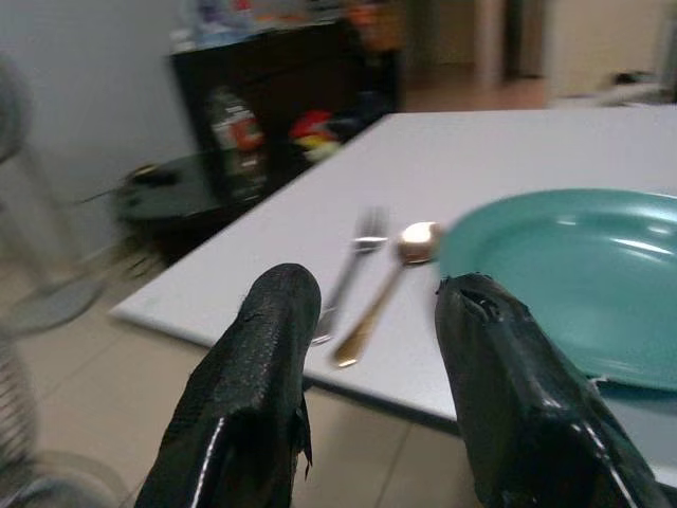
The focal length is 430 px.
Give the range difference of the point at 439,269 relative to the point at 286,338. 255 millimeters
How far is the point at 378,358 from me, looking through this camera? 298 millimeters
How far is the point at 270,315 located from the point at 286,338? 7 millimeters
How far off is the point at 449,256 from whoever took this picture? 336 millimeters
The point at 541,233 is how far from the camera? 365 millimeters
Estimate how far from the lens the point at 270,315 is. 75 millimeters
